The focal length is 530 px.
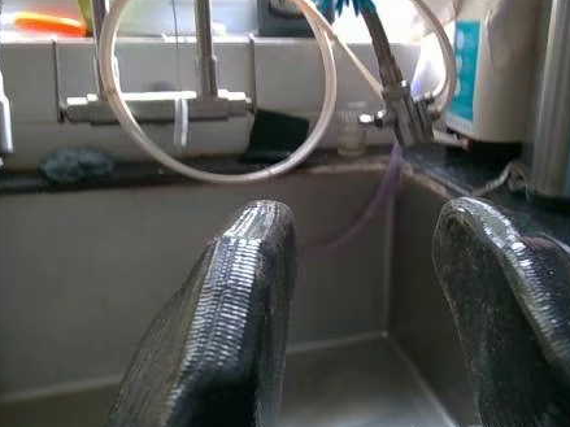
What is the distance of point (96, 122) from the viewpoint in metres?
0.51

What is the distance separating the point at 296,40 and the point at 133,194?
9.52 inches

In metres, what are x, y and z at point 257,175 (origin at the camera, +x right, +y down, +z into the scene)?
(-0.027, -0.038, 0.529)

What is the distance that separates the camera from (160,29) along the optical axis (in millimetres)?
552

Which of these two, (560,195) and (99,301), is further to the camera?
(99,301)

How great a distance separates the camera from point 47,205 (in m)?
0.52

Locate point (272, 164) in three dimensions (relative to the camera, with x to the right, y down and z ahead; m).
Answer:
(-0.013, -0.053, 0.558)

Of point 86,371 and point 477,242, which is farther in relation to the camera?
point 86,371

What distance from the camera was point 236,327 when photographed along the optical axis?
6.2cm

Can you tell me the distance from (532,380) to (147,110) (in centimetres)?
49.6

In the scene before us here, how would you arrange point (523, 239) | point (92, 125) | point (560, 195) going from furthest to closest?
point (92, 125) → point (560, 195) → point (523, 239)

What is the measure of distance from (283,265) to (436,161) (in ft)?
1.62

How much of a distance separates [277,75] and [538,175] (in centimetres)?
29.8

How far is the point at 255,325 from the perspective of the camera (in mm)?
63

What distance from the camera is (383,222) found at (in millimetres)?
593

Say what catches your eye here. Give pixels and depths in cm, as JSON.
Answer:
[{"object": "tap", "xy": [204, 29], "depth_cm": 50.6}]

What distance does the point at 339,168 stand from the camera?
0.56 m

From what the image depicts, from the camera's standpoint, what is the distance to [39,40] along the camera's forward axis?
1.694ft
